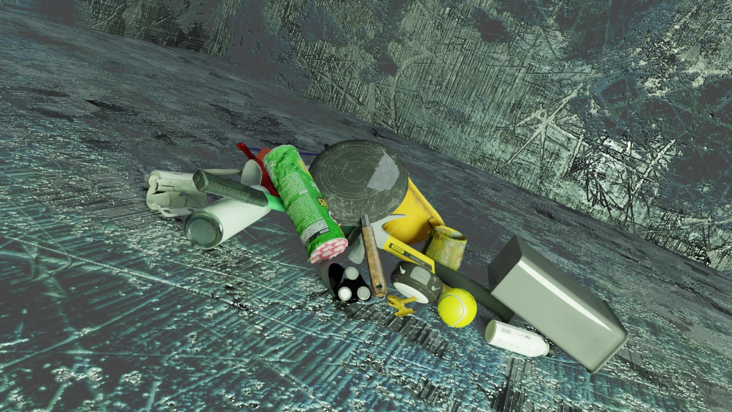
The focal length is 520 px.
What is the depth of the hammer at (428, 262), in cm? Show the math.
Edges: (361, 222), (514, 313)
Real size across the view ~ 33.3 cm
Size in pixels = sqrt((514 - 361)**2 + (313 - 222)**2) = 178 px
Depth = focal length * real size / size in pixels = 520 * 33.3 / 178 = 97.3 cm
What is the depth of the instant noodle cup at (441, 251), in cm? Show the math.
Edges: (427, 239), (463, 256)
Real size across the view ~ 7.9 cm
Size in pixels = sqrt((463 - 427)**2 + (256 - 239)**2) = 40 px
Depth = focal length * real size / size in pixels = 520 * 7.9 / 40 = 102.7 cm
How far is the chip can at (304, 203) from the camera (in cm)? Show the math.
Edges: (277, 146), (331, 258)
Real size across the view ~ 22.2 cm
Size in pixels = sqrt((331 - 277)**2 + (258 - 146)**2) = 124 px
Depth = focal length * real size / size in pixels = 520 * 22.2 / 124 = 93.1 cm
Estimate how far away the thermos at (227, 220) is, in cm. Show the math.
Edges: (194, 245), (258, 206)
Real size across the view ~ 13.2 cm
Size in pixels = sqrt((258 - 194)**2 + (245 - 206)**2) = 75 px
Depth = focal length * real size / size in pixels = 520 * 13.2 / 75 = 91.5 cm
